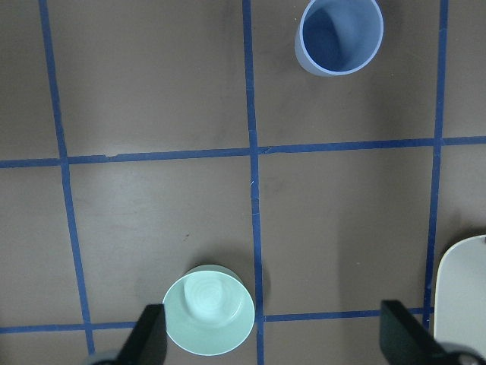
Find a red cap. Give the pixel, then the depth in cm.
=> No red cap in view
